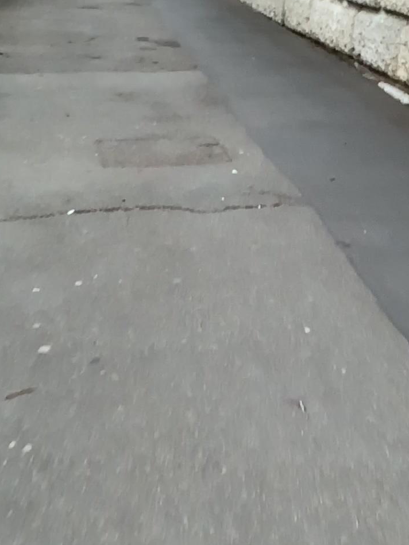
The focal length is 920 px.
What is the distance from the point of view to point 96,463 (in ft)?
8.18

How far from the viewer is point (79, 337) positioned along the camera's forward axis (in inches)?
124

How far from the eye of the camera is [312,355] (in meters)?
3.03

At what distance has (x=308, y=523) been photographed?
2243 millimetres

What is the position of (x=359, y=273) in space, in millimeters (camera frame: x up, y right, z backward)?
(-5, 618, -3627)

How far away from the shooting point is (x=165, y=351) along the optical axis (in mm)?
3071

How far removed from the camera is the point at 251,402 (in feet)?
9.07

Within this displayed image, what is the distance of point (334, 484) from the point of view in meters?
2.38

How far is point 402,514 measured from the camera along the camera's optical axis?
2.26m

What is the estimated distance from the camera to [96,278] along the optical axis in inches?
141

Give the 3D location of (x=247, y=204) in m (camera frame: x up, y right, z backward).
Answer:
(0.32, 0.20, -4.31)
